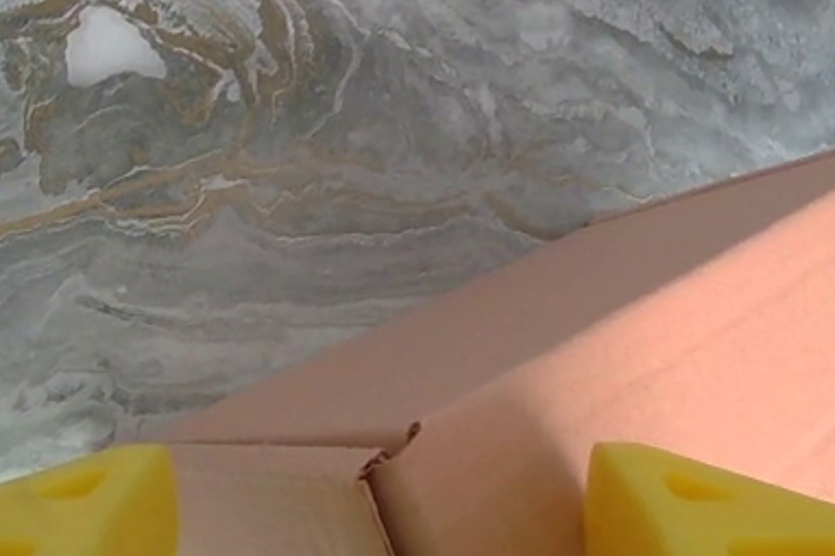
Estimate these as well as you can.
Judging by the photo, is the white fleck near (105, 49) more to the left or more to the right than the paper box near (794, 323)?
=> Left.
The white fleck stays where it is. Does the paper box near (794, 323) need to move up or down in the image to get there?
=> Up.
If the gripper picked up the paper box near (794, 323), would it bring it closer to the camera or farther from the camera to place it at the white fleck?
=> Farther.
